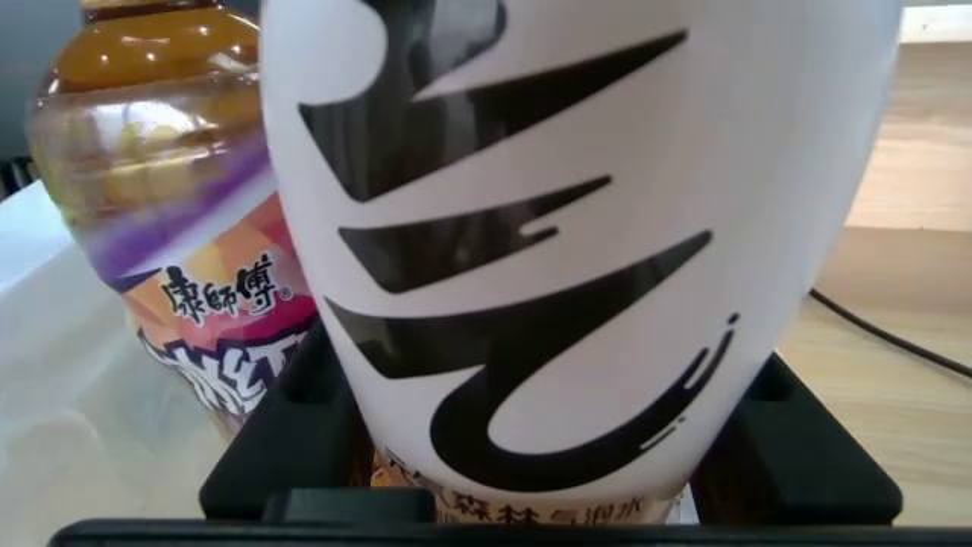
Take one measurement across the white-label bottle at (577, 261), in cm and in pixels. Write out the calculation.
Physical size ≈ 6.4 cm
Opposite edges: (302, 261), (819, 261)
Size in pixels = 819 − 302 = 517 px
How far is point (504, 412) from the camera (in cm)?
6.5
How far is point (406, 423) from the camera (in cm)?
7.2
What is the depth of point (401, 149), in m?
0.049
